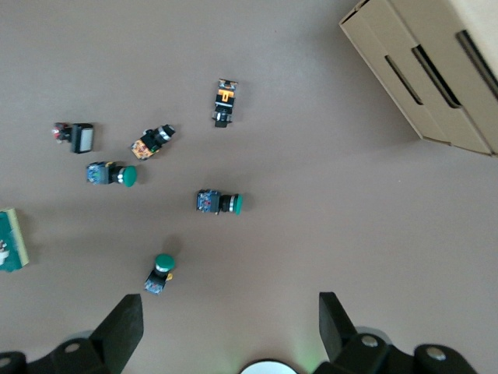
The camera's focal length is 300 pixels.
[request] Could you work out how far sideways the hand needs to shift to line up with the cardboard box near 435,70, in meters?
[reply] Just about 0.220m right.
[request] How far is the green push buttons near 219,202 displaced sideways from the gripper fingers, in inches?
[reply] Around 1.6in left.
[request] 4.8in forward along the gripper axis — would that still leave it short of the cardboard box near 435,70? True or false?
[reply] True
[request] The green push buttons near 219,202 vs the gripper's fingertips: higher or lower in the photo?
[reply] In the photo, the green push buttons near 219,202 appears higher than the gripper's fingertips.
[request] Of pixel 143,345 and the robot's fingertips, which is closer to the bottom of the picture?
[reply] Pixel 143,345 is closer to the bottom edge than the robot's fingertips.
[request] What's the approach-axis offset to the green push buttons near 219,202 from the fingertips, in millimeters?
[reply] About 378mm.
